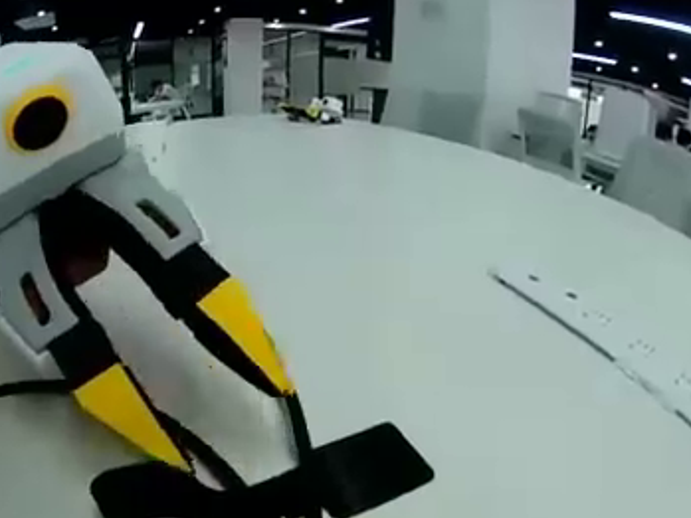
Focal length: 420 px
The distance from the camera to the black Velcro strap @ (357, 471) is 5.5 in.
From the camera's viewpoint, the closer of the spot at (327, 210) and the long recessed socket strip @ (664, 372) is the long recessed socket strip @ (664, 372).
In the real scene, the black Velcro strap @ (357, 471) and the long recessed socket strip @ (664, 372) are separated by 8.7 in, point to point.
